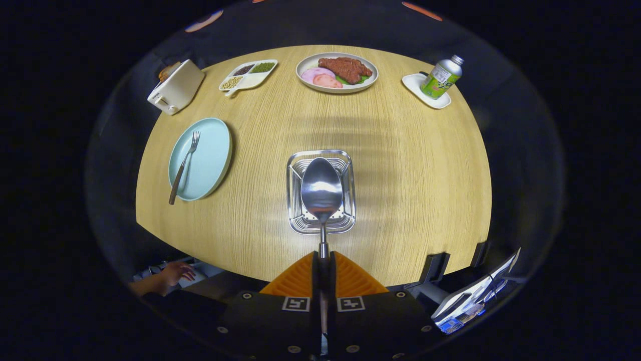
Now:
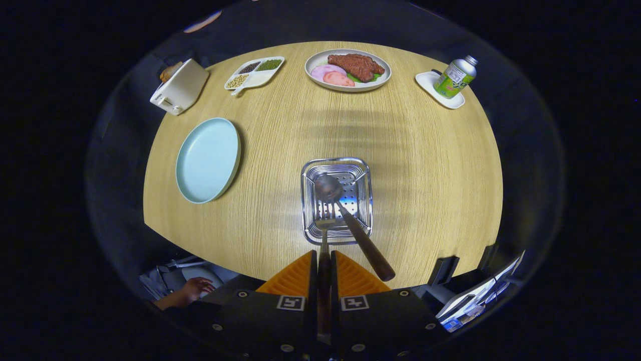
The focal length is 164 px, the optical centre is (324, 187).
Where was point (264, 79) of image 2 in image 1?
[257, 81]
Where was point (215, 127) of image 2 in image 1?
[208, 126]
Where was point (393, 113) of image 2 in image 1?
[379, 113]
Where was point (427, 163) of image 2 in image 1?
[412, 160]
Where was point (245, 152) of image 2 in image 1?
[236, 150]
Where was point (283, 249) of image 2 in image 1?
[271, 245]
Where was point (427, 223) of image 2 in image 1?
[414, 219]
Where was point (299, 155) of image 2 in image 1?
[288, 152]
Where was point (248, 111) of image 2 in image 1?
[240, 111]
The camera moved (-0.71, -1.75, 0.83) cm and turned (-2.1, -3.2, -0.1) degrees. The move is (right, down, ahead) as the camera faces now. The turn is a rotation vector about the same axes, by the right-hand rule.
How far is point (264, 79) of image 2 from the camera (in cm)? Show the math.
Same point in image 1: (257, 81)
Lens distortion: too large to triangulate
Depth ≈ 29.9 cm
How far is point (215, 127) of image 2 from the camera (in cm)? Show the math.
Same point in image 1: (208, 126)
Lens distortion: too large to triangulate
Depth ≈ 28.6 cm
